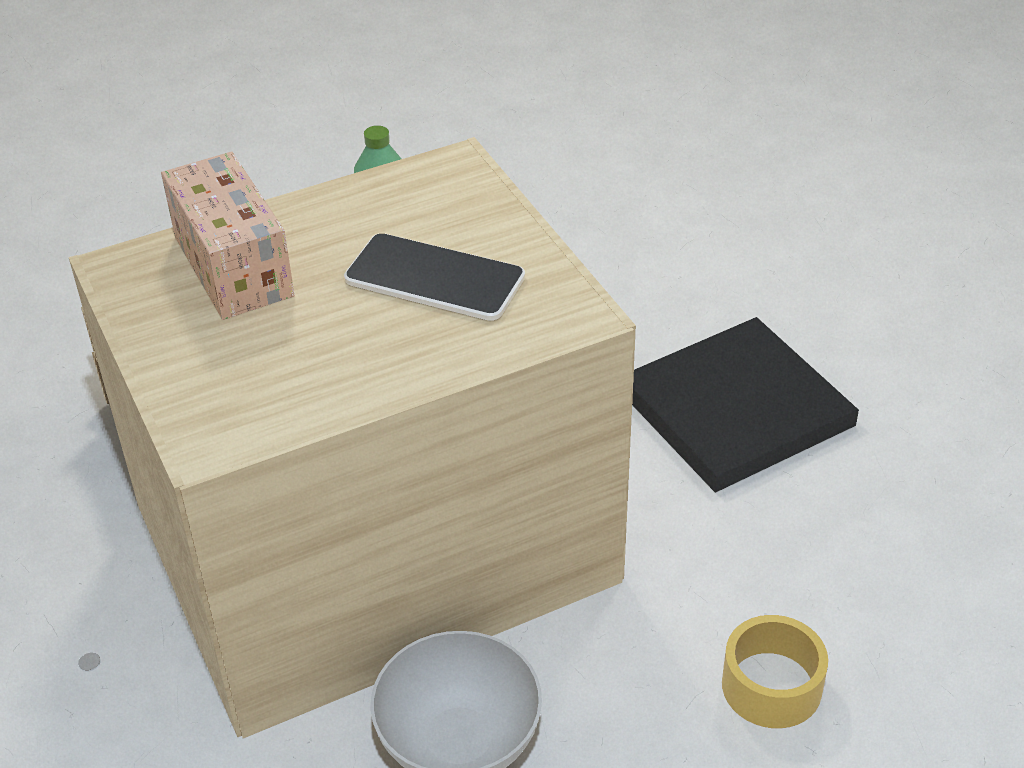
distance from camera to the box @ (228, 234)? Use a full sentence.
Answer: Seen from the camera, the box @ (228, 234) lies at a depth of 1.28 m.
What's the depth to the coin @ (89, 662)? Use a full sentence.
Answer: The scene depth at the coin @ (89, 662) is 1.46 m.
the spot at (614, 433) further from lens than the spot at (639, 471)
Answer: Nope
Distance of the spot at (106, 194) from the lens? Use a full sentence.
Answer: In camera coordinates, the spot at (106, 194) has a depth of 2.01 m.
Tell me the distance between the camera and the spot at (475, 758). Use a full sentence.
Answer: The z-distance from the camera to the spot at (475, 758) is 1.37 m.
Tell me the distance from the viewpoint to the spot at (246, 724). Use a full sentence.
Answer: The distance between the camera and the spot at (246, 724) comes out to 1.38 m.
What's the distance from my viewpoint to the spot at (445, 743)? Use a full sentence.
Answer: The depth of the spot at (445, 743) is 1.38 m.
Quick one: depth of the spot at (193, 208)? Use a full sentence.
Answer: By my estimate, the spot at (193, 208) is 1.30 m from the camera.
